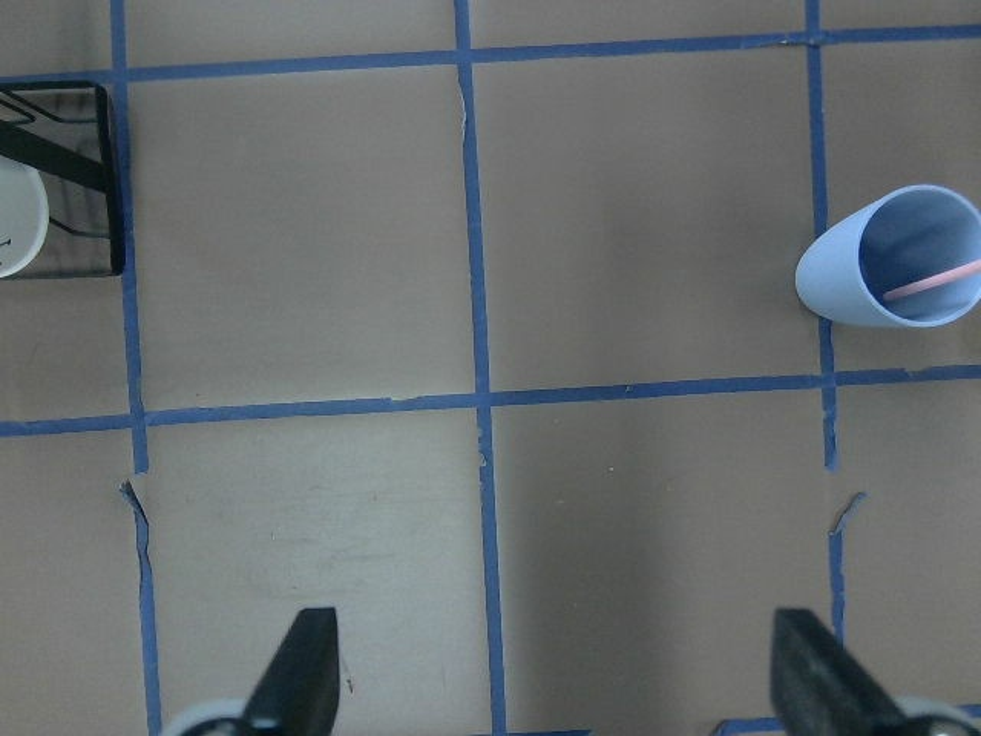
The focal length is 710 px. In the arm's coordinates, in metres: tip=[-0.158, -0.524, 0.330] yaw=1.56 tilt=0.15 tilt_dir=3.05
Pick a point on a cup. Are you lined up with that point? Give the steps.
Cup: pixel (917, 233)
Going straight down, the gripper lands at: (511, 472)
Gap right in the picture ≈ 0.250 m
Gap up in the picture ≈ 0.147 m
Picture right, in the arm's axes = (cos(yaw), sin(yaw)) = (cos(1.56), sin(1.56)) = (0.011, 1.000)
Picture up, in the arm's axes = (-sin(yaw), cos(yaw)) = (-1.000, 0.011)
Move = gap right × picture right + gap up × picture up = 0.250 × (0.011, 1.000) + 0.147 × (-1.000, 0.011) = (-0.144, 0.252) m
New position = tip + move = (-0.158, -0.524) + (-0.144, 0.252) = (-0.302, -0.272) m
Length of the move = √((-0.144)² + 0.252²) = 0.290 m
Lined up (within 0.02 m)? 0.290 ≥ 0.02, so no
